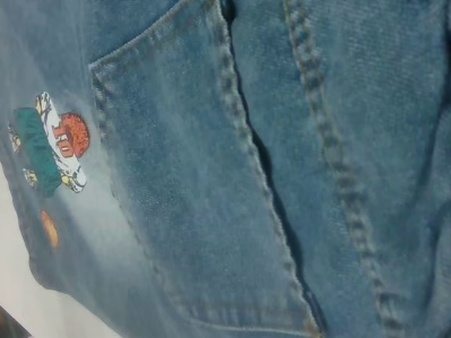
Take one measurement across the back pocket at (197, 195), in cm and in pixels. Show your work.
Actual size ≈ 11.7 cm
Edges: (148, 29), (236, 328)
Apparent size = sqrt((236 - 148)^2 + (328 - 29)^2) = 312 px
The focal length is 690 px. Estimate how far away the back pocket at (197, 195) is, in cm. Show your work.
Depth = focal length * actual size / apparent size = 690 * 11.7 / 312 = 25.9 cm
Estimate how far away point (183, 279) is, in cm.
28.8
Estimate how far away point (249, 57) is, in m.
0.20
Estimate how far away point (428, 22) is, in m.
0.13
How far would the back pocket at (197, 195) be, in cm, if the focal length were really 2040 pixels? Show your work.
Depth = focal length * actual size / apparent size = 2040 * 11.7 / 312 = 76.5 cm
